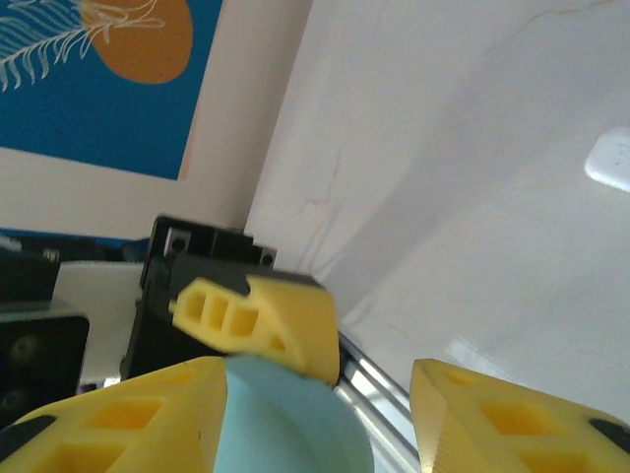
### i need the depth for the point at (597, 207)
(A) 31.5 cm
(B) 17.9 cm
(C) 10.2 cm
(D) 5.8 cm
(A) 31.5 cm

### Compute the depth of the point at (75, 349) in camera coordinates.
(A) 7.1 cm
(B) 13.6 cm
(B) 13.6 cm

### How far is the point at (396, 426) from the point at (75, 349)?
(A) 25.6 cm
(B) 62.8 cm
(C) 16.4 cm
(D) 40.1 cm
(D) 40.1 cm

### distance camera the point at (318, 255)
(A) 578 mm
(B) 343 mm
(A) 578 mm

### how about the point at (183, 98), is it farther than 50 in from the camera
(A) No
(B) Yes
(A) No

